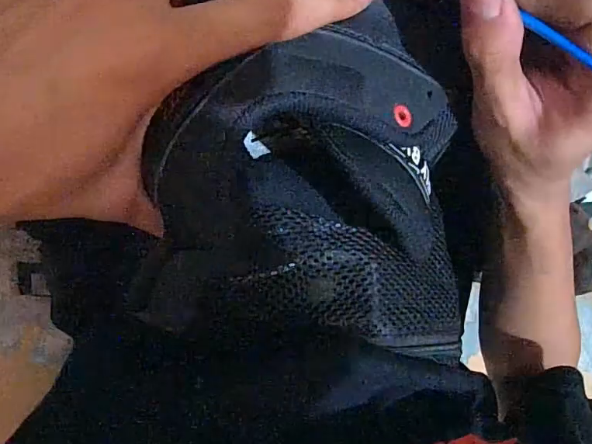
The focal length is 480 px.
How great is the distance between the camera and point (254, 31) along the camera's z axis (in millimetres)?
140

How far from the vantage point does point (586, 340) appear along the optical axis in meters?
0.69

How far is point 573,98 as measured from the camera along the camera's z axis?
146 millimetres

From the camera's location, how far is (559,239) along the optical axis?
0.24 metres

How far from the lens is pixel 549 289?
26.5 centimetres

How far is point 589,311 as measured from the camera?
2.436 ft

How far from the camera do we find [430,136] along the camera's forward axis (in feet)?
0.59
